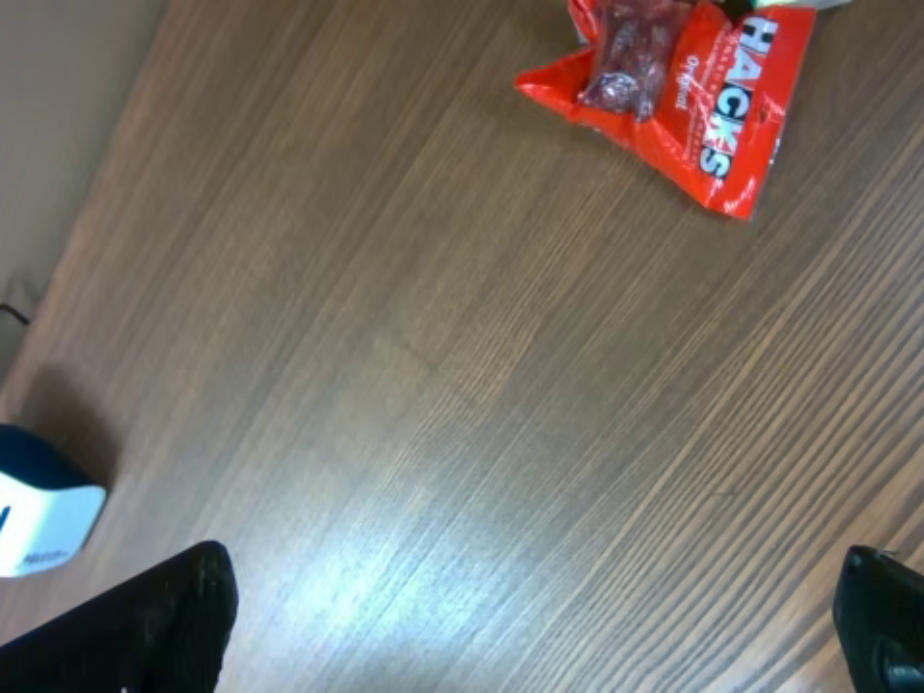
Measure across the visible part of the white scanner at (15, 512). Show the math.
Actual span ≈ 12.1 cm
Edges: (15, 428), (15, 576)
Apparent span = 576 − 428 = 148 px
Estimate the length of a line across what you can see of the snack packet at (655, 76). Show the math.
Actual span ≈ 12.3 cm
Edges: (579, 53), (785, 117)
Apparent span = √((785 − 579)² + (117 − 53)²) = 216 px
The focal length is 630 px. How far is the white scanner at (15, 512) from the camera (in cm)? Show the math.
Distance = focal length × actual span / apparent span = 630 × 12.1 / 148 = 51.5 cm
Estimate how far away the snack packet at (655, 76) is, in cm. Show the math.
Distance = focal length × actual span / apparent span = 630 × 12.3 / 216 = 35.9 cm
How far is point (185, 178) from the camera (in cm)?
48.9
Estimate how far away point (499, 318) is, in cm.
42.8
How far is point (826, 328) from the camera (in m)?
0.374
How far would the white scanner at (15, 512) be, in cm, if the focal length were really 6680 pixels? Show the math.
Distance = focal length × actual span / apparent span = 6680 × 12.1 / 148 = 546.1 cm
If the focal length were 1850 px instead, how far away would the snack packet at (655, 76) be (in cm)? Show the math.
Distance = focal length × actual span / apparent span = 1850 × 12.3 / 216 = 105.3 cm
